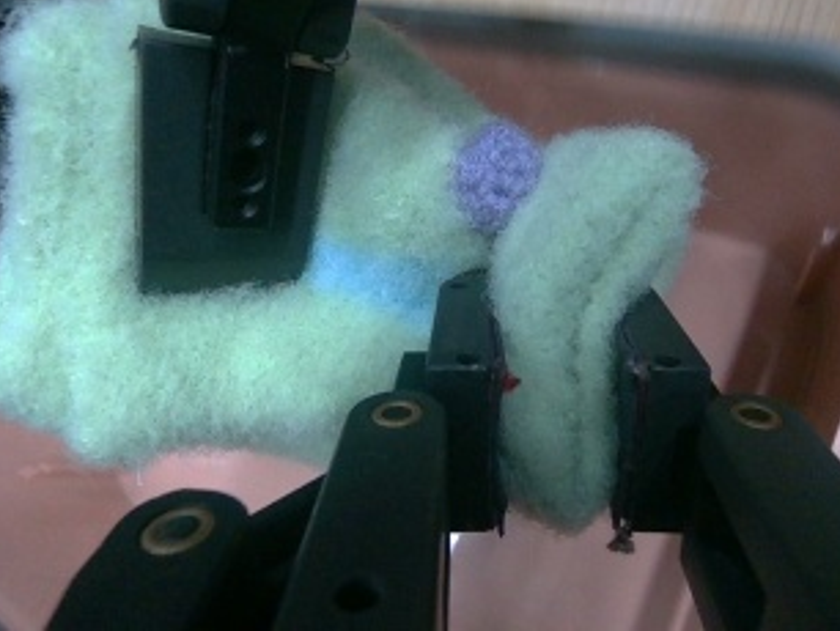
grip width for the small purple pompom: 1.6 centimeters
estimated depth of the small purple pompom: 9.6 centimeters
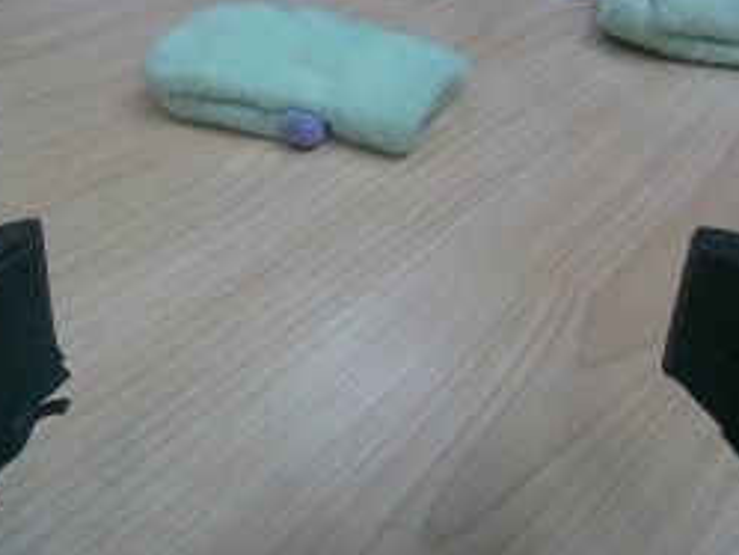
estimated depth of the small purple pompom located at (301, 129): 22.5 centimeters
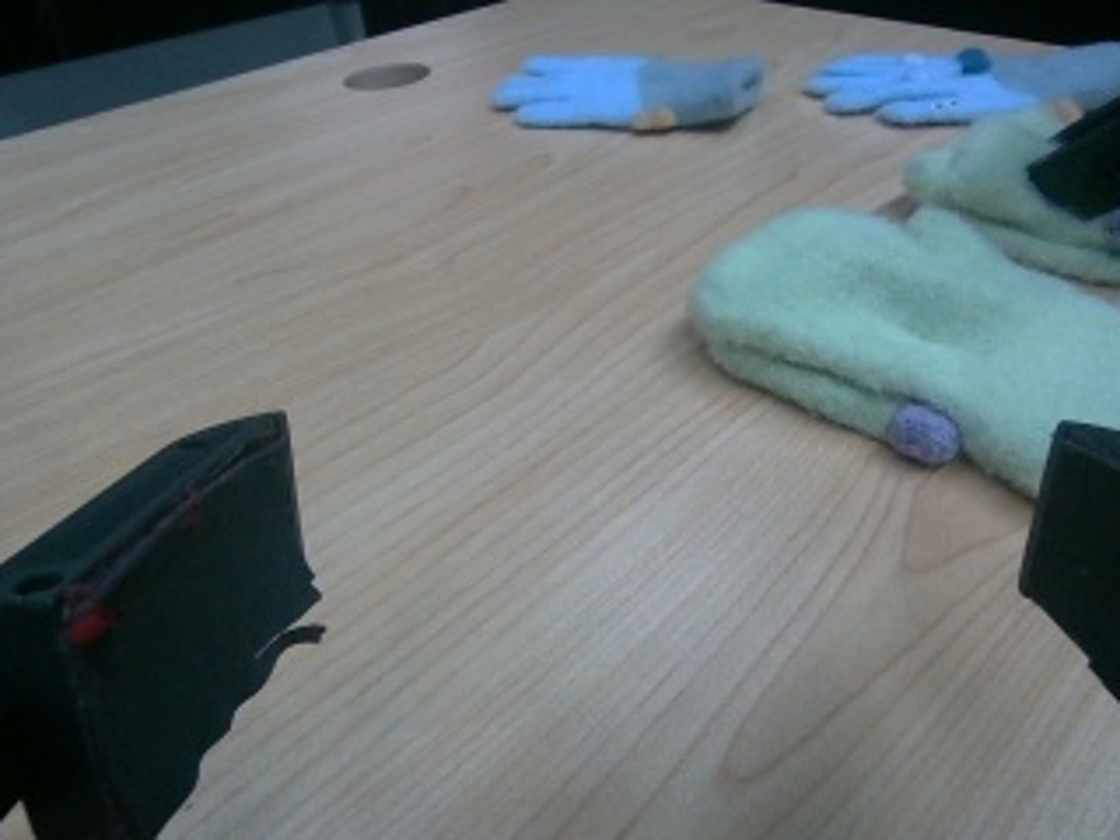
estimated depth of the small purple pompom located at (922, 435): 17.0 centimeters
